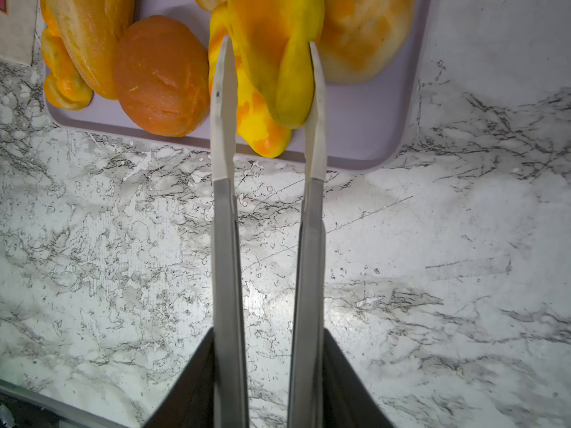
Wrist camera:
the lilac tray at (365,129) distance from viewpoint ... 0.203 m
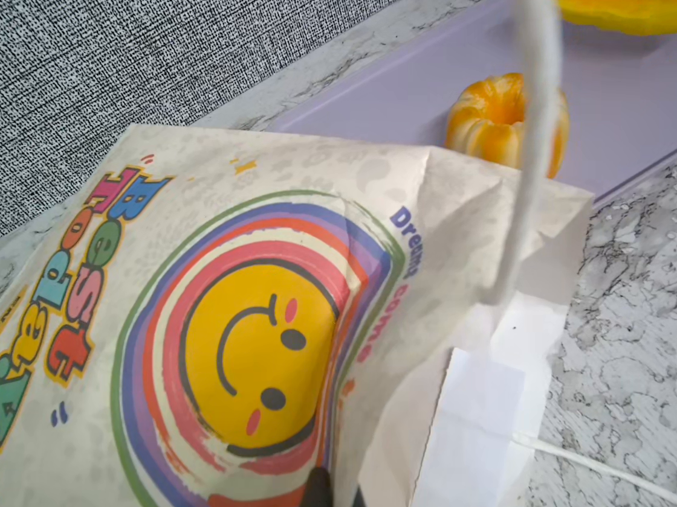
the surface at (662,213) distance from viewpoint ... 0.278 m
